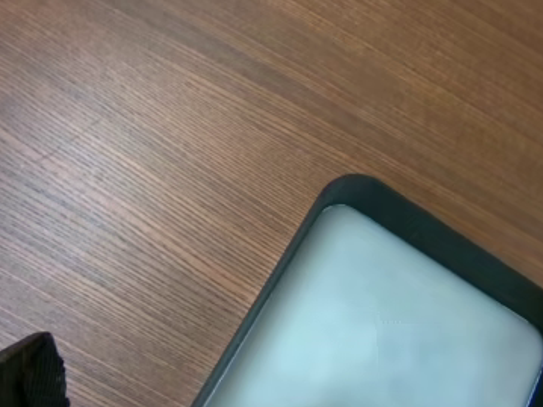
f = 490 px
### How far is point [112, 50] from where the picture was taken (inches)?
around 12.4 in

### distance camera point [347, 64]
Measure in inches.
around 13.2 in

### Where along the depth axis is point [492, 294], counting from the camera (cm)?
around 29.8 cm

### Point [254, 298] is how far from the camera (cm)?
around 28.9 cm

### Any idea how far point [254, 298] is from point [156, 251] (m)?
around 0.062 m

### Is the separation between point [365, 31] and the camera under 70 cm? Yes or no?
yes

